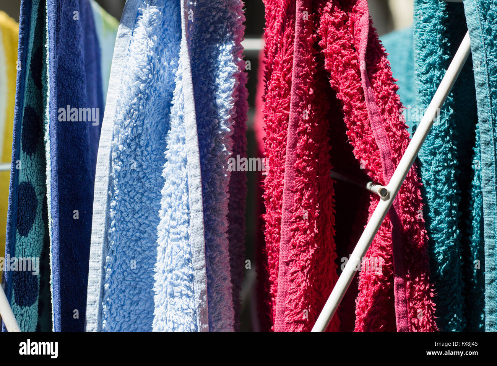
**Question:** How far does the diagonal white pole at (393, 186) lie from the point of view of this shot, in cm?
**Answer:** 40.4 centimetres

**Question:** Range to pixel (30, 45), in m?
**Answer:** 0.442 metres

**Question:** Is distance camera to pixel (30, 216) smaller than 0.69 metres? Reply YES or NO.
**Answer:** YES

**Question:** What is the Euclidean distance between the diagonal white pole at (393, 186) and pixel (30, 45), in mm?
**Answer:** 373 millimetres

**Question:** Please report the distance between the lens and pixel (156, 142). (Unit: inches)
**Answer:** 17.1 inches

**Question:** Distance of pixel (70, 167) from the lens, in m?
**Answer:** 0.455 metres

